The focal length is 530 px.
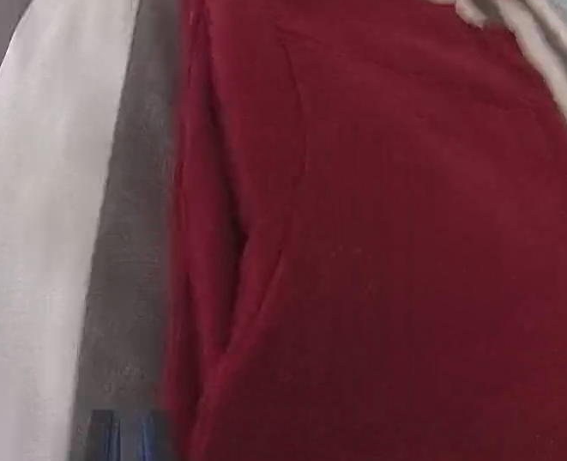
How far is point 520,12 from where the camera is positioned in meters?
0.518

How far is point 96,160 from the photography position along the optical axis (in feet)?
0.664

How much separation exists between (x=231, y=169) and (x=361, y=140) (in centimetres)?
7.2

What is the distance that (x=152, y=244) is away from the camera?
0.189 metres

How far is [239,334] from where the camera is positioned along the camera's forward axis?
175mm

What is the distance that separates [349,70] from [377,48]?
45 mm

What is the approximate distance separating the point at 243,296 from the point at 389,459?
0.079 metres

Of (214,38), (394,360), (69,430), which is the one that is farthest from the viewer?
(214,38)

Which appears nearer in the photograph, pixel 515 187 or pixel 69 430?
pixel 69 430

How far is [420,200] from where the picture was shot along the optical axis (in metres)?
0.243

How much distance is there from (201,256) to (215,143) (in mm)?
58

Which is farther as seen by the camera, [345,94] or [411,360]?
[345,94]

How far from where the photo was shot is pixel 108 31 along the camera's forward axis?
25.3 cm

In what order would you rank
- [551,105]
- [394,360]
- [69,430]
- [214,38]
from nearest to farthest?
[69,430] < [394,360] < [214,38] < [551,105]

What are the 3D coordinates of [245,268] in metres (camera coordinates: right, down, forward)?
(-0.014, 0.014, 0.190)

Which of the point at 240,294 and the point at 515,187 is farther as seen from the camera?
the point at 515,187

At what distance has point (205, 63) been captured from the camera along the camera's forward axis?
25.1cm

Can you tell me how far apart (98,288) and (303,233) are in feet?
0.266

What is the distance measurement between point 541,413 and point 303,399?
0.395 ft

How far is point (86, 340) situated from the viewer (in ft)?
0.525

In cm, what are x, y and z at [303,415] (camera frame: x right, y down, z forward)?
(0.9, 6.1, 16.7)

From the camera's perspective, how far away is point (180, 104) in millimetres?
235

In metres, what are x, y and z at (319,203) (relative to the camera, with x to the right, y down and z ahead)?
(0.015, -0.011, 0.216)
